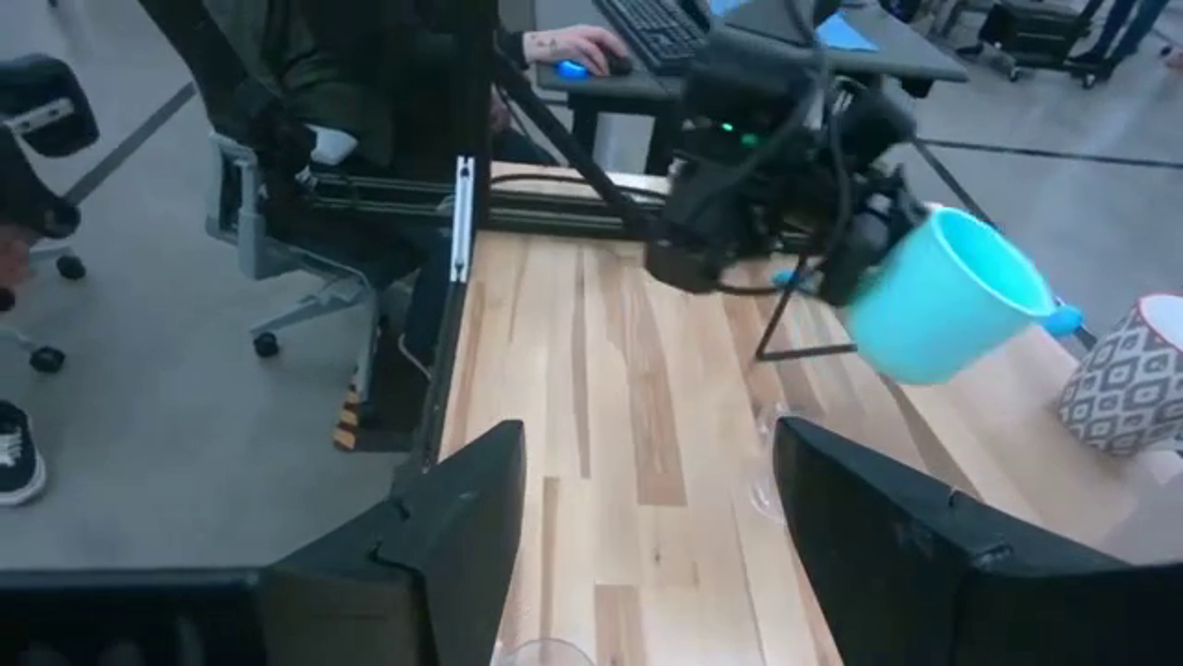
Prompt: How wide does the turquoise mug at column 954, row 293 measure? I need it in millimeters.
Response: 109 mm

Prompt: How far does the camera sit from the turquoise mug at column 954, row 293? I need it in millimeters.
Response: 340 mm

